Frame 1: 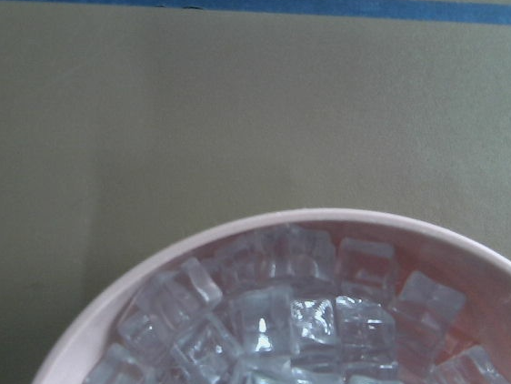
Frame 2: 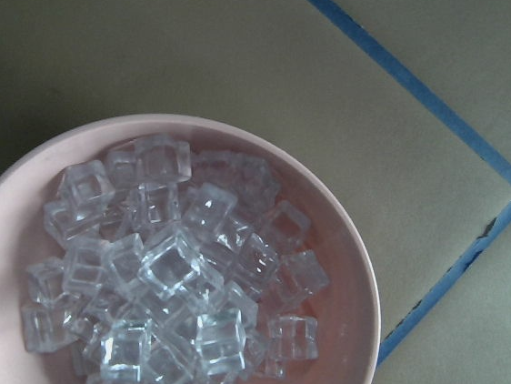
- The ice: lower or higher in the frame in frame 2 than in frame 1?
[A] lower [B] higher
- [A]
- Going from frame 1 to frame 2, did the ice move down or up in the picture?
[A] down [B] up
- [A]
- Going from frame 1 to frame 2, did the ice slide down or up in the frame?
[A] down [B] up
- [A]
